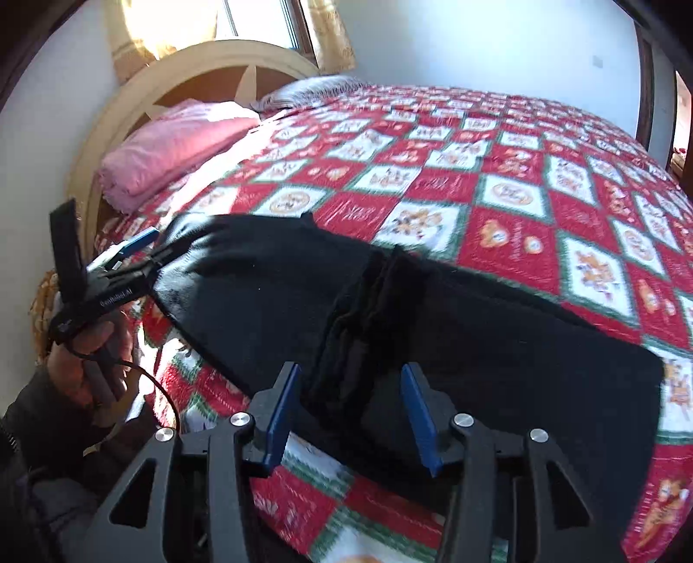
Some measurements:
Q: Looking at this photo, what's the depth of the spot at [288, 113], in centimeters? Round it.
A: 83
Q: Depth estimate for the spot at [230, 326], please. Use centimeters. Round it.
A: 21
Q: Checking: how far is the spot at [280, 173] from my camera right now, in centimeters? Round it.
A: 40
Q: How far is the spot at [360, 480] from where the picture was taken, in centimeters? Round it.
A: 14
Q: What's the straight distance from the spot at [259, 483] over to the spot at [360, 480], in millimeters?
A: 74
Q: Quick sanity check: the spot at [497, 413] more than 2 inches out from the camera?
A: yep
